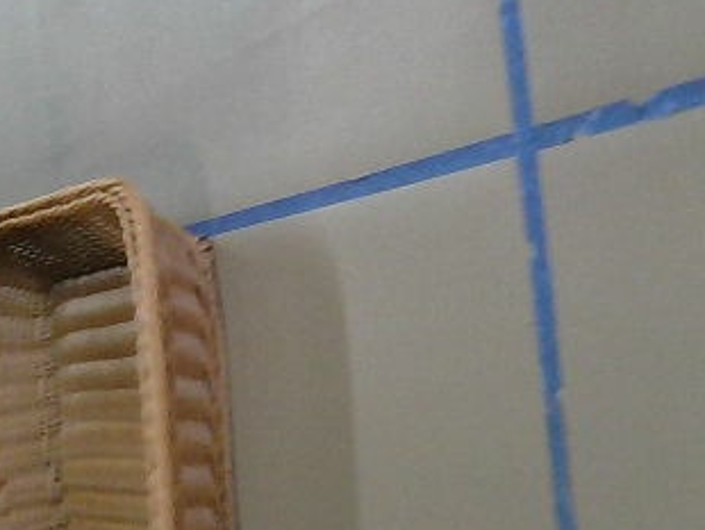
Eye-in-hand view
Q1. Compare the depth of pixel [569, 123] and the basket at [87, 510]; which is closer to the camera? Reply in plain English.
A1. Should be pixel [569, 123].

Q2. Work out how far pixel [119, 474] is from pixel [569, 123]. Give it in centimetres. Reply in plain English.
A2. Roughly 37.9 cm.

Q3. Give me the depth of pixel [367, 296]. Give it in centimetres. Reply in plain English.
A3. Somewhere near 51.2 cm.

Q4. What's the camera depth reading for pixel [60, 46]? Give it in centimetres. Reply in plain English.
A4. Depth: 72.7 cm.

